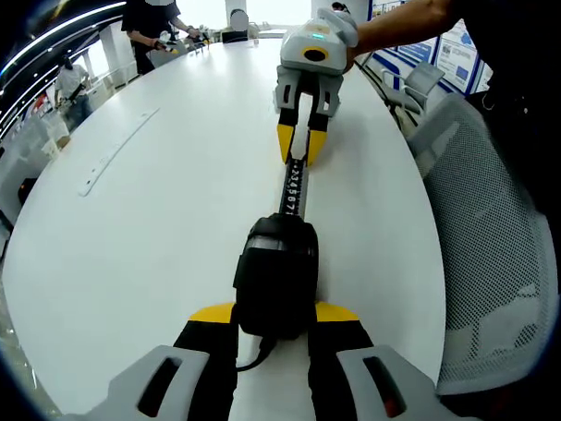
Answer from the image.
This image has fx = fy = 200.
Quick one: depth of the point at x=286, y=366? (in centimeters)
It's roughly 12.8cm from the lens.
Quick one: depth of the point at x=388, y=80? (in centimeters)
It's roughly 236.3cm from the lens.
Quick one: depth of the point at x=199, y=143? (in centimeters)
It's roughly 28.9cm from the lens.
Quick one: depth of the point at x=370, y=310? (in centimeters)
It's roughly 16.0cm from the lens.
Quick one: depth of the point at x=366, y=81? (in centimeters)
It's roughly 51.8cm from the lens.
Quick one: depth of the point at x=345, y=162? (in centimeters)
It's roughly 26.9cm from the lens.
